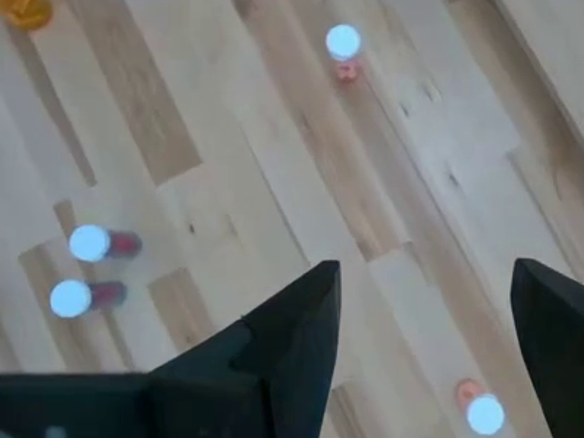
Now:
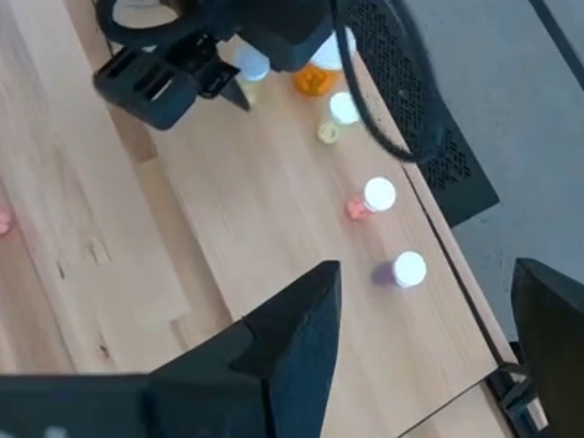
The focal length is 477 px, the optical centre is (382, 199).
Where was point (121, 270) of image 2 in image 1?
[455, 107]
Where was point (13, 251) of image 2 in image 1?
[363, 95]
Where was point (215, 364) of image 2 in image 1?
on the gripper
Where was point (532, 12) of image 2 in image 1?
out of view
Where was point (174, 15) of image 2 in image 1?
out of view
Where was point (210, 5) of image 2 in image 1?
out of view
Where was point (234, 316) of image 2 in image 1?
[581, 139]
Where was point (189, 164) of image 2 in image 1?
out of view
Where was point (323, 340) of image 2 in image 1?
on the gripper
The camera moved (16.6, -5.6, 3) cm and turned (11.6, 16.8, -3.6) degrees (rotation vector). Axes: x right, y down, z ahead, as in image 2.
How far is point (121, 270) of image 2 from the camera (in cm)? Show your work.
Same point in image 1: (455, 107)
Lens distortion: small
Corrected for the turn = (455, 107) rotated by (-11.6, -16.8, 3.6) degrees = (316, 206)
Parallax in x = 316 - 121 = 195 px
Pixels from centre = 316 - 382 = -66 px
Depth = (focal length * move right - pixels from centre * move ahead) / parallax = (477 * 16.6 - (-66) * 3) / 195 = (7918.2 - (-198)) / 195 = 8116.2 / 195 = 41.6 cm
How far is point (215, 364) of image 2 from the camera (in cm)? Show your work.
Same point in image 1: it moves with the camera, so can't triangulate
Depth by eye: about 6.1 cm
